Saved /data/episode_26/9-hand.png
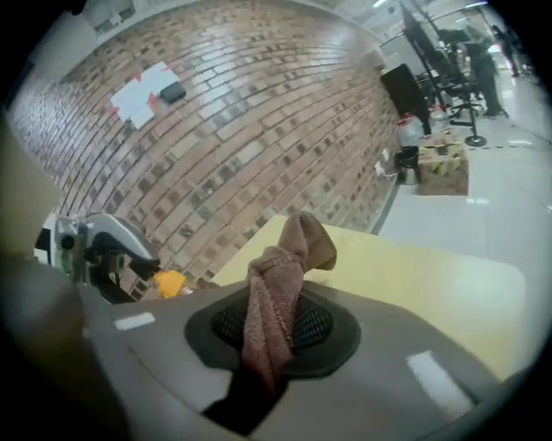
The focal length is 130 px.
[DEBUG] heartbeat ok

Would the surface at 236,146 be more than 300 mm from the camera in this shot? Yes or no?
yes

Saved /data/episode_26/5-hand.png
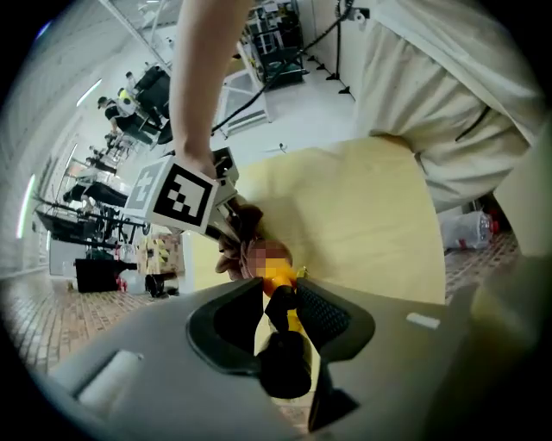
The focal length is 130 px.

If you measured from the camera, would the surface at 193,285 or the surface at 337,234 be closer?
the surface at 337,234

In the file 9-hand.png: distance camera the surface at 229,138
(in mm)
approximately 455 mm

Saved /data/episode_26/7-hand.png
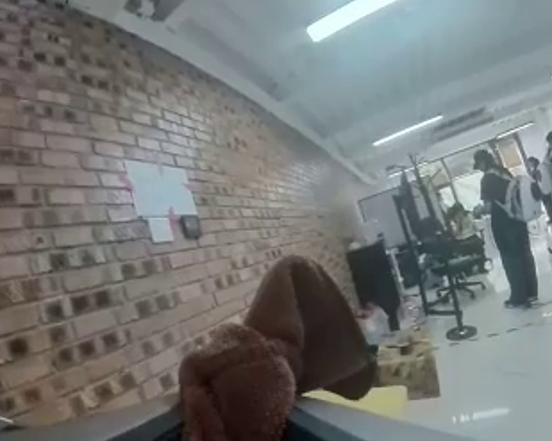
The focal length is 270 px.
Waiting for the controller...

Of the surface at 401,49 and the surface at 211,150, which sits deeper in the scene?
the surface at 401,49

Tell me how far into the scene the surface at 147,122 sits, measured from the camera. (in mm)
approximately 1044 mm

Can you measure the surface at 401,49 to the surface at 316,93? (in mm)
approximately 1095 mm

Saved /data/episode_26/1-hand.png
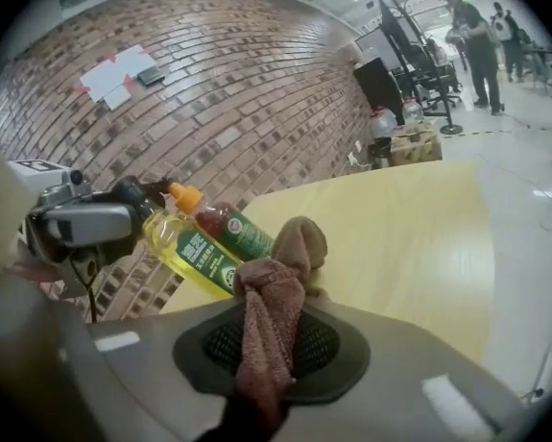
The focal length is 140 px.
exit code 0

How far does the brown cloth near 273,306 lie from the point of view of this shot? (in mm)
approximately 76 mm

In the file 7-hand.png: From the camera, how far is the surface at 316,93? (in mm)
approximately 3253 mm

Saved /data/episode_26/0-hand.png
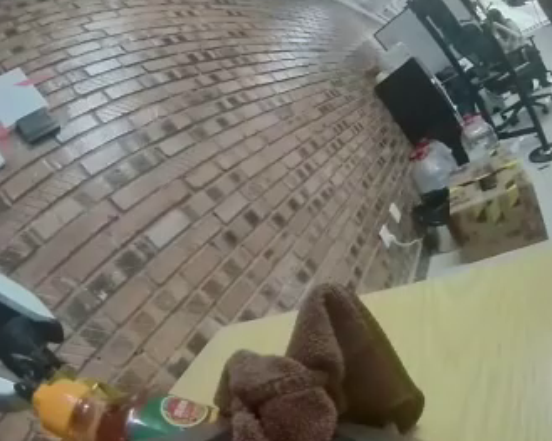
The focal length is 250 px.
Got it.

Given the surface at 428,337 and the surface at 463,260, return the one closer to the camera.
the surface at 428,337

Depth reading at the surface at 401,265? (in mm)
approximately 1201 mm

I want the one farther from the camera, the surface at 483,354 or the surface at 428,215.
the surface at 428,215

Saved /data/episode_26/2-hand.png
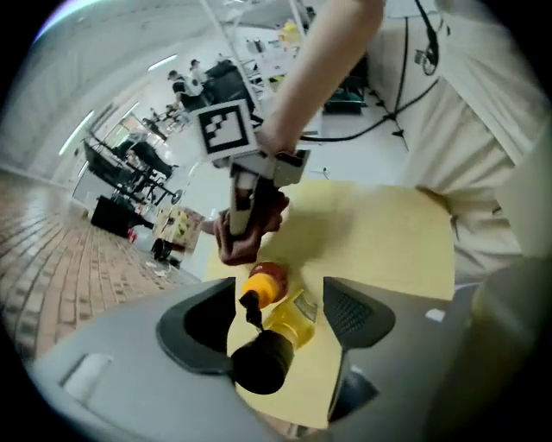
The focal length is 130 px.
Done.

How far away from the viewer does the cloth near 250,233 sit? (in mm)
approximately 202 mm

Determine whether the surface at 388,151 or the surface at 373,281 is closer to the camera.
the surface at 373,281

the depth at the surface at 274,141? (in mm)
approximately 169 mm

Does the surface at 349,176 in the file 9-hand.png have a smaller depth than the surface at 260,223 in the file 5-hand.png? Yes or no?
no

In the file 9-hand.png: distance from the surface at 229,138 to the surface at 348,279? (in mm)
approximately 570 mm

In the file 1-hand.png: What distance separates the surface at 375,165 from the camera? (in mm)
approximately 1287 mm

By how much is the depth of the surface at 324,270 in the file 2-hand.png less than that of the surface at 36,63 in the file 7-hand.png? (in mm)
426 mm

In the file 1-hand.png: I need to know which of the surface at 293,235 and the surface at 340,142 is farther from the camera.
the surface at 340,142

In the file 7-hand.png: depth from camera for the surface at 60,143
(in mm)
approximately 672 mm

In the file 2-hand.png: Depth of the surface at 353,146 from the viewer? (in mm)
approximately 1258 mm

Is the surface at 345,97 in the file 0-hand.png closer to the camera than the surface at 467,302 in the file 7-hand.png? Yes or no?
yes

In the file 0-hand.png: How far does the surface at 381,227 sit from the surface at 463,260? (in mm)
approximately 521 mm

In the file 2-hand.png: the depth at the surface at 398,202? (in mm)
approximately 231 mm

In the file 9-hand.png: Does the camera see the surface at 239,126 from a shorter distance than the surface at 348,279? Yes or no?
no

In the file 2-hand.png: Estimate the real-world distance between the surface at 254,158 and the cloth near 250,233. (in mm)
approximately 111 mm

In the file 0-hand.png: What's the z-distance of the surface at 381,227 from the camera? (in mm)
approximately 1215 mm

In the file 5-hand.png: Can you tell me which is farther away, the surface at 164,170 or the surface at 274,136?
the surface at 274,136

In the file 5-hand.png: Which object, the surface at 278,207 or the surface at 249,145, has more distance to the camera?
the surface at 249,145

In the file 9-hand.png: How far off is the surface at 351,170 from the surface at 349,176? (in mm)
approximately 45 mm

